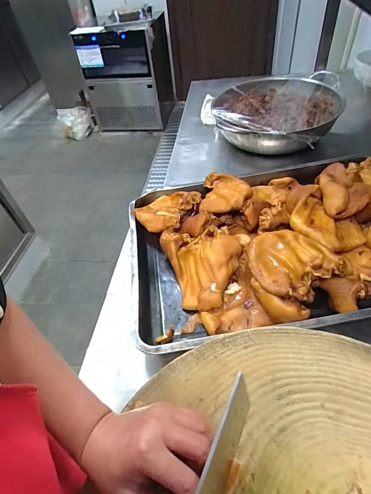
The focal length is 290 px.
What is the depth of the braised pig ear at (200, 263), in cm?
53.8
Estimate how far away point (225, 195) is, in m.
0.60
